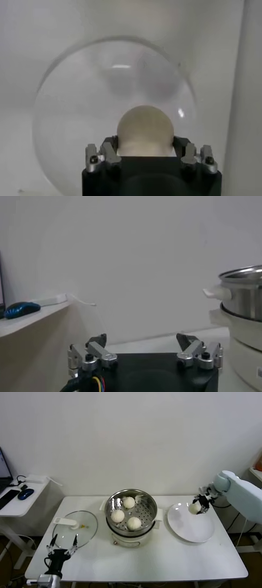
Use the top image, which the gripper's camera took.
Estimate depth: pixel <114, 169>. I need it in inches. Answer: around 5.8 inches
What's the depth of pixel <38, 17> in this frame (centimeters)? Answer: around 30.0 centimeters
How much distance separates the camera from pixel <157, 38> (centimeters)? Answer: around 33.5 centimeters
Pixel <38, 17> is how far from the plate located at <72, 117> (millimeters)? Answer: around 176 millimeters
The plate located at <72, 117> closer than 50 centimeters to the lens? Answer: yep
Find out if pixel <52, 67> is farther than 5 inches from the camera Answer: yep
